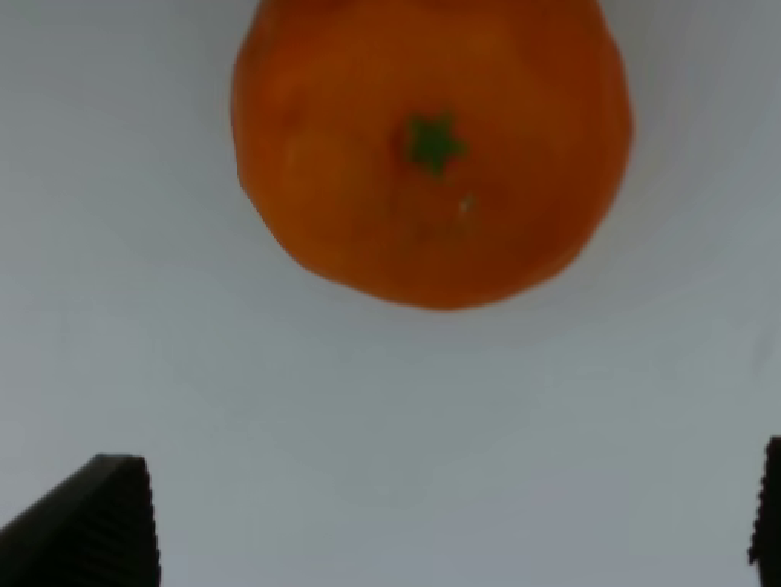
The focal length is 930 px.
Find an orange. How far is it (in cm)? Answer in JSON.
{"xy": [429, 111], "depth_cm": 15.3}
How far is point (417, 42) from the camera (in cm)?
14.9
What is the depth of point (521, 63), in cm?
15.1
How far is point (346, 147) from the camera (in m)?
0.156
